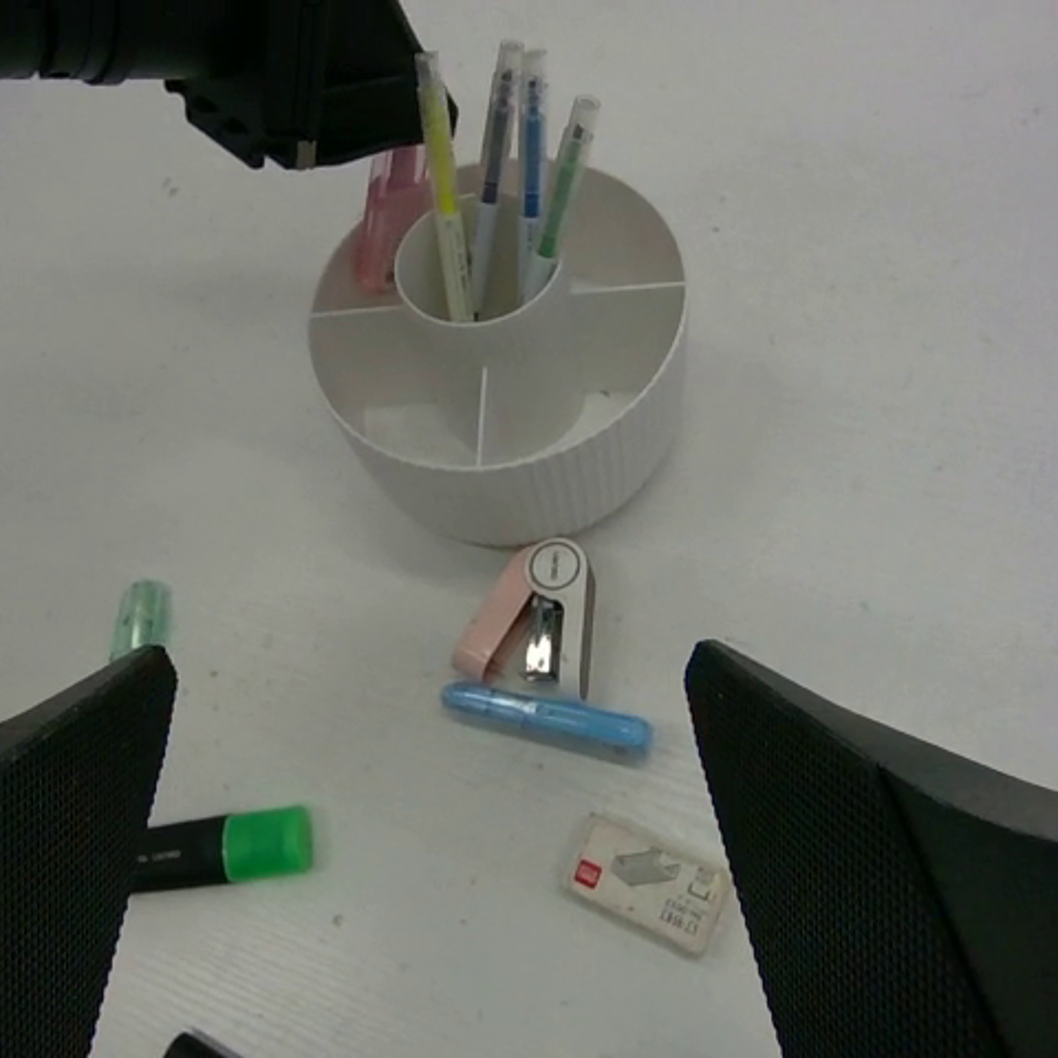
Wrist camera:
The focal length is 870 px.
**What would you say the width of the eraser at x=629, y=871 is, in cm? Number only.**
3.0

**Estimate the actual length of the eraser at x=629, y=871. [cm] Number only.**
5.3

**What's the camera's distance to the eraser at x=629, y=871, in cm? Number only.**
31.4

